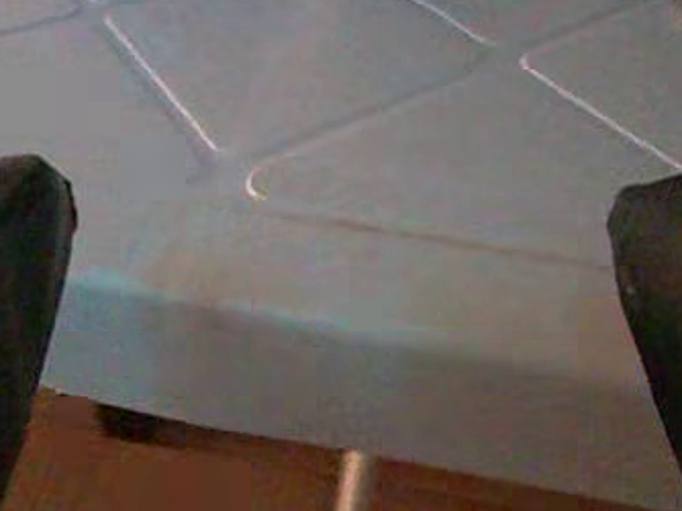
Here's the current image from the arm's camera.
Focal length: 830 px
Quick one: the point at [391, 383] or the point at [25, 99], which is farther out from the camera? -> the point at [25, 99]
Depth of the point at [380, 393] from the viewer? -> 17.4 centimetres
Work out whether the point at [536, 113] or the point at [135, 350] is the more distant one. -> the point at [536, 113]
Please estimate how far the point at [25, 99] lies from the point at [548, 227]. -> 14.0 centimetres
